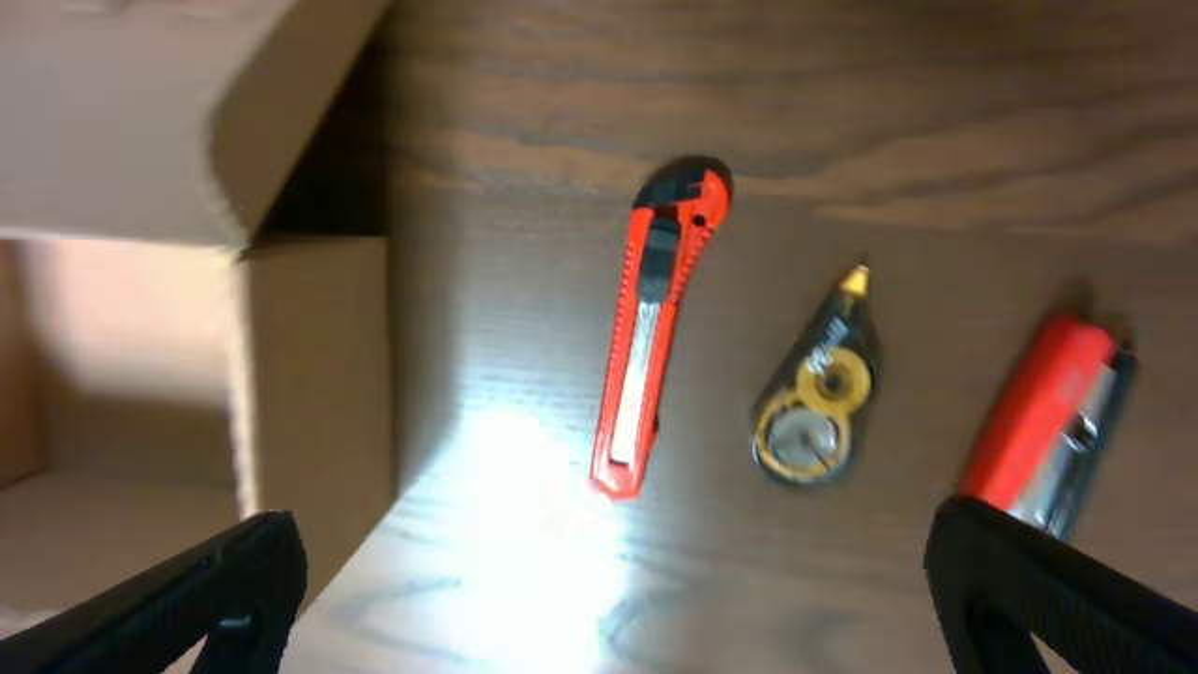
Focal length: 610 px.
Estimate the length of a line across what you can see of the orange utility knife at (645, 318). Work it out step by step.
Real size ~ 14.9 cm
Edges: (594, 481), (695, 159)
Size in the image = sqrt((695 - 594)**2 + (481 - 159)**2) = 337 px
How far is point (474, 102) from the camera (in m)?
0.25
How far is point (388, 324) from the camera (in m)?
0.28
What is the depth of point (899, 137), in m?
0.24
